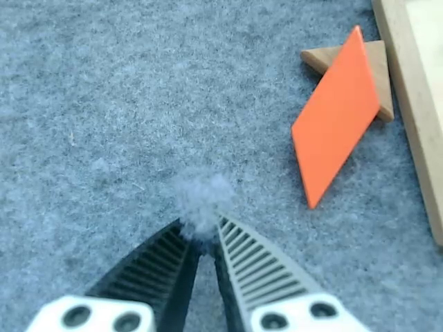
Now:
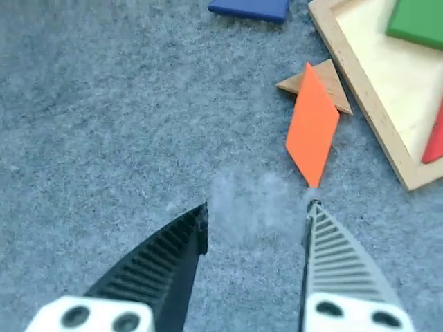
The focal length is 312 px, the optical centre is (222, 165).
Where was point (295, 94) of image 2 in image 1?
[322, 73]
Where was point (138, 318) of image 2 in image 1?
on the gripper
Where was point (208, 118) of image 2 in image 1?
[199, 70]
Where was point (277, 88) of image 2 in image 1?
[301, 61]
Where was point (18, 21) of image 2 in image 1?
out of view
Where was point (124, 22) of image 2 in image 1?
out of view
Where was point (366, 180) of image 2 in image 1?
[386, 217]
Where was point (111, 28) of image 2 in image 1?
out of view
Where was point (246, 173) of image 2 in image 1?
[223, 158]
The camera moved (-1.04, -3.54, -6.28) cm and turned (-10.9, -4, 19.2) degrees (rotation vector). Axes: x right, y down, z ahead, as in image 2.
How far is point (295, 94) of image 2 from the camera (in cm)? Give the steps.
In image 1: (322, 73)
Lens distortion: small
With the camera's turn undone = (322, 73) rotated by (10.9, 4, -19.2) degrees = (306, -34)
Shift in y = -34 - 94 = -128 px
Pixels from centre = -34 - 165 = -199 px
Depth = (focal length · move down - pixels from centre · move ahead) / shift = (312 · (-3.54) - (-199) · (-6.28)) / (-128) = (-1104.48 - 1249.72) / (-128) = -2354.2 / (-128) = 18.4 cm
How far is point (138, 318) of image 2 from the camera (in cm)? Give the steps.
In image 1: it moves with the camera, so can't triangulate
Depth by eye ≈ 7.2 cm
